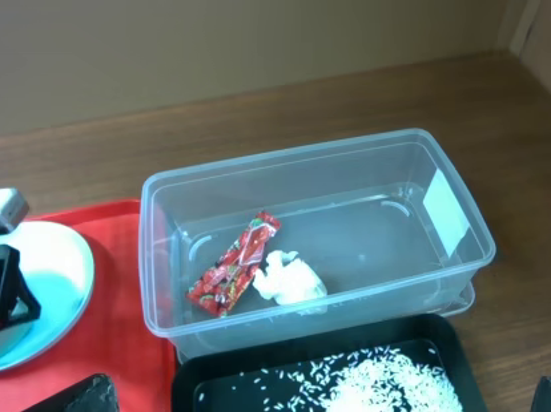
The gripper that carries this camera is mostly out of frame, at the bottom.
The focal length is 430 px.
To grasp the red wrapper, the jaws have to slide left.
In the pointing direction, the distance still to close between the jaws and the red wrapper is 31.9 centimeters.
